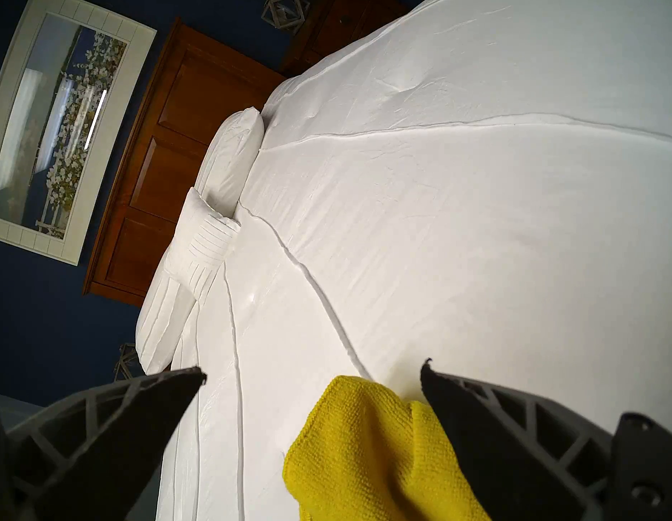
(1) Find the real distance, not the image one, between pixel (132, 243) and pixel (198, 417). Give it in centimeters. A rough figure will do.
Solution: Best guess: 156 centimeters.
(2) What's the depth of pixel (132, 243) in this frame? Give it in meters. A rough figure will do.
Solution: Estimated at 1.94 meters.
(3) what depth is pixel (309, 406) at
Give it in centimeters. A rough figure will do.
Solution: Around 33 centimeters.
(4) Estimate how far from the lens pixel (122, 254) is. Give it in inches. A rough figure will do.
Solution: 76 inches or so.
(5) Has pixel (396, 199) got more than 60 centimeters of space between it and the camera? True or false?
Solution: false
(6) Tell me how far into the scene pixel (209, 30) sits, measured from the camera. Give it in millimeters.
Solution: I'd estimate 1732 millimeters.
